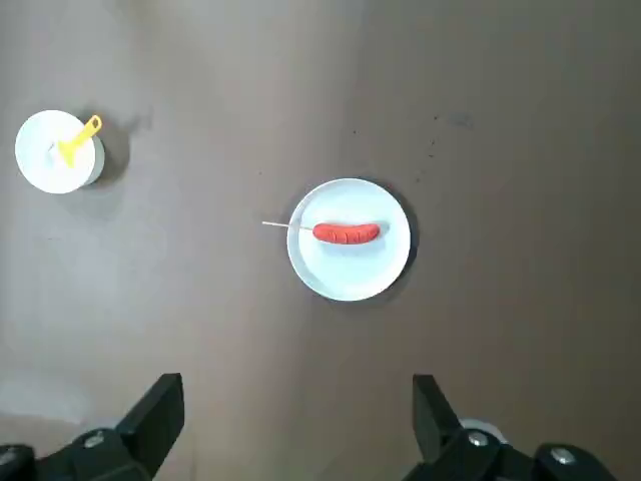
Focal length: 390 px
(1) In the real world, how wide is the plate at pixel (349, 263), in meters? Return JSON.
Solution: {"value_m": 0.188}
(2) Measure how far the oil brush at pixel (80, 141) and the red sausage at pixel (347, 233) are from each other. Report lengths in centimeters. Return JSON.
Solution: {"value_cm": 40.9}
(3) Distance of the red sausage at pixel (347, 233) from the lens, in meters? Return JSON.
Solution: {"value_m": 0.569}
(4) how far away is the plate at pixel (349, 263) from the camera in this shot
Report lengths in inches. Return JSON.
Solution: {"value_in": 23.6}
